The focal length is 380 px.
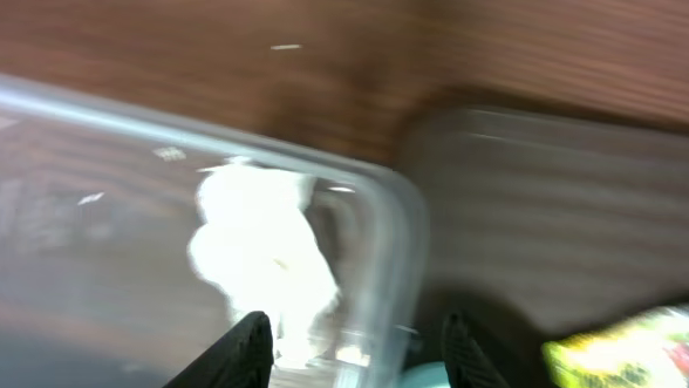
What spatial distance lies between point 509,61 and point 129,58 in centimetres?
21.5

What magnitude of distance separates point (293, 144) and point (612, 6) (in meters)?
0.198

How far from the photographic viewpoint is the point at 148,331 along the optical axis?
22.2 cm

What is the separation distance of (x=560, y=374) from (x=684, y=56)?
0.196 m

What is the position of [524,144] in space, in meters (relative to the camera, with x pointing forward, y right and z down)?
(0.211, 0.102, -0.028)

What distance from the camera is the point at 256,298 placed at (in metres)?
0.218

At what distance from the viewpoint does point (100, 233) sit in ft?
0.726

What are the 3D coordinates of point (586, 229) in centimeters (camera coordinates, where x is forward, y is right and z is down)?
(21.1, 13.9, 2.0)

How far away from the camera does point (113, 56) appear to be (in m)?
0.219

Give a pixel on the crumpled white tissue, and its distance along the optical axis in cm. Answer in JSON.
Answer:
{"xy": [261, 253], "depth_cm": 21.7}

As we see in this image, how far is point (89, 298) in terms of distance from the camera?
22.3 centimetres

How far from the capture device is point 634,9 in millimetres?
209

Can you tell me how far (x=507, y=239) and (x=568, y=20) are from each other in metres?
0.130

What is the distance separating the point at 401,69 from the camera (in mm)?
214

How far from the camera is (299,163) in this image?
0.708 ft

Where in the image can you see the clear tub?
(389,229)
